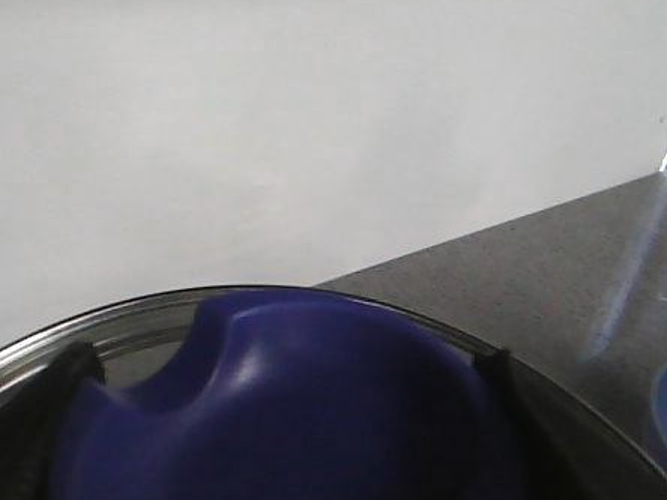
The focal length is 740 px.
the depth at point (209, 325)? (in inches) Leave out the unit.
4.9
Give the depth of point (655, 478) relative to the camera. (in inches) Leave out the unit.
3.2
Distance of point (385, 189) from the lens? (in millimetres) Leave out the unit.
543
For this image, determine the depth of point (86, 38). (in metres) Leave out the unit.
0.340
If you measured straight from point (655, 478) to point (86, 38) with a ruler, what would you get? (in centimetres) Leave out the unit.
32.3
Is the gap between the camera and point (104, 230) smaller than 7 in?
no
